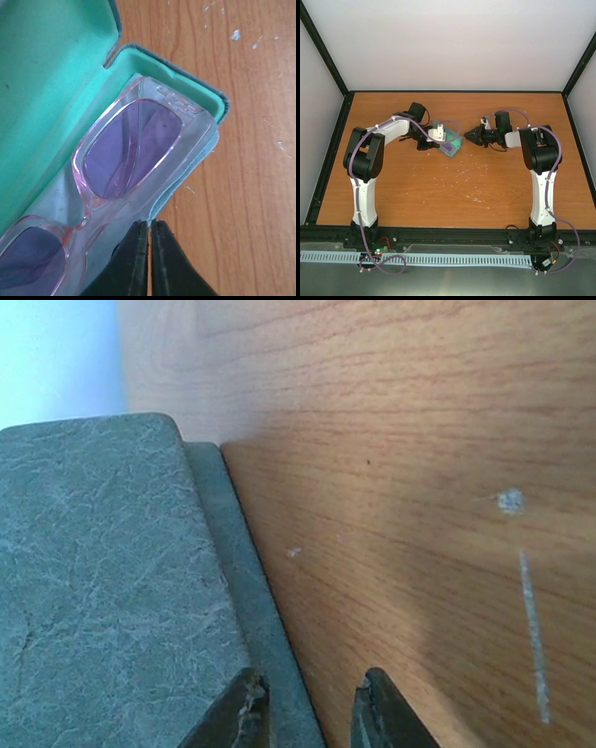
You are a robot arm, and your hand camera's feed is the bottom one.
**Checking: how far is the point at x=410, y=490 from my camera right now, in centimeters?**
around 9.7 cm

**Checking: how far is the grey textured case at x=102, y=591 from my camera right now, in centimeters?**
around 14.8 cm

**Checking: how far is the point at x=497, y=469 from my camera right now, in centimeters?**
around 7.6 cm

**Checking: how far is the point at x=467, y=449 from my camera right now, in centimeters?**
around 8.1 cm

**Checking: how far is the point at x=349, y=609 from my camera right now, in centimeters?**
around 12.8 cm

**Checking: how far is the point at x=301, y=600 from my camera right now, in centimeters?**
around 15.7 cm

